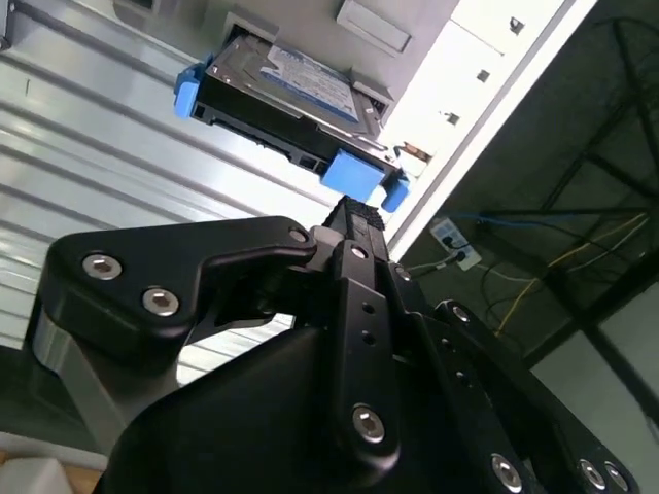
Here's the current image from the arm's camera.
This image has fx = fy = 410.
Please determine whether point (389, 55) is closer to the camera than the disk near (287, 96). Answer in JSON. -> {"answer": false}
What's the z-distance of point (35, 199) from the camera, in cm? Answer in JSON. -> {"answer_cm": 36.9}
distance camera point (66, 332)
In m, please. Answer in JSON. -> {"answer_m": 0.072}
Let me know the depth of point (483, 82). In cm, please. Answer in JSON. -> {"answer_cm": 33.1}
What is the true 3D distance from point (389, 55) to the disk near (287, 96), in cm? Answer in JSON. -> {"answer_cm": 14.3}
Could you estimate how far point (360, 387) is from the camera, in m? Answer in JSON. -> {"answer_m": 0.072}
